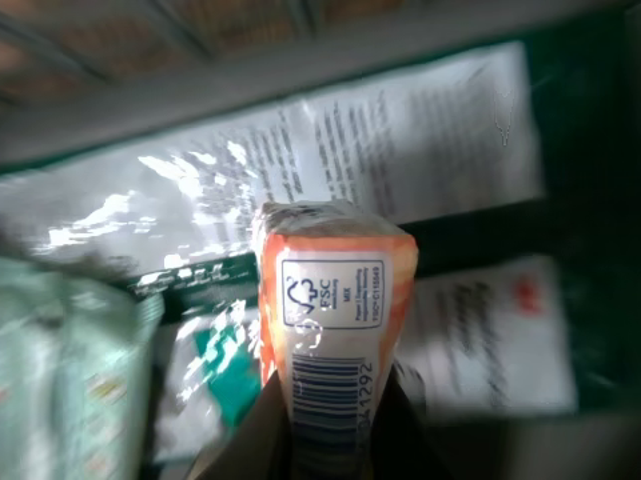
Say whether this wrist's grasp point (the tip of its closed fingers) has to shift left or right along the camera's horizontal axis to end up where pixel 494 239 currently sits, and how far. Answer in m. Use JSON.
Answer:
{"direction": "right", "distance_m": 0.060}

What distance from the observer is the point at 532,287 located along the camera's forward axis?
5.91 inches

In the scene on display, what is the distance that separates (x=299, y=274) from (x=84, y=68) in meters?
0.116

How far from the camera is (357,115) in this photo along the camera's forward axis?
0.481 ft

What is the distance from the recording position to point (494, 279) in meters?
0.151

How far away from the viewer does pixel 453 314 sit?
15.4 cm

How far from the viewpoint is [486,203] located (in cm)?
14.6

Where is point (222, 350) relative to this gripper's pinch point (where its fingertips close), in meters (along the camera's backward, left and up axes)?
(-0.071, 0.037, -0.008)

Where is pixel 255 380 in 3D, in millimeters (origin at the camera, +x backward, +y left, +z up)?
(-167, 25, -54)

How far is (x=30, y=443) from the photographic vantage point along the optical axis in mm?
161

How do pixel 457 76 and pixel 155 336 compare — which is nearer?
pixel 457 76

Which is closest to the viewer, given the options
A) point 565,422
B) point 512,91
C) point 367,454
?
point 367,454

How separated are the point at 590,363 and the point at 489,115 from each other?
0.317ft

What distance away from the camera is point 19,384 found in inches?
6.06

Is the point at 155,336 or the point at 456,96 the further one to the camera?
the point at 155,336

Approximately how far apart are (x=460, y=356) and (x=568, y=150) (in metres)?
0.080

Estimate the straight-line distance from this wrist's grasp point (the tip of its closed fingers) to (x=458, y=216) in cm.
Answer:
8.3

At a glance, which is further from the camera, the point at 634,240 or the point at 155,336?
the point at 155,336

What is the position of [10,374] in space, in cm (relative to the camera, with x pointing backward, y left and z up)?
(-15.3, 11.0, -4.8)

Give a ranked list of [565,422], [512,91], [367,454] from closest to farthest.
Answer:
[367,454] → [512,91] → [565,422]

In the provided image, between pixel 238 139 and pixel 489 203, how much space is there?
0.089m

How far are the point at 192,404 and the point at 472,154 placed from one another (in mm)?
142

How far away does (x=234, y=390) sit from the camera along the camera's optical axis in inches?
6.66

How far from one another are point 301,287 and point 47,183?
142 mm

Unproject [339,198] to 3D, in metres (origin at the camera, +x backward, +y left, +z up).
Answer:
(-0.151, -0.007, 0.015)

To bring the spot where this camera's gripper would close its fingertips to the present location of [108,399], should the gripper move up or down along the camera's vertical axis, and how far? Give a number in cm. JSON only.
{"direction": "down", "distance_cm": 2.3}

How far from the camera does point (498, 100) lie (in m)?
0.141
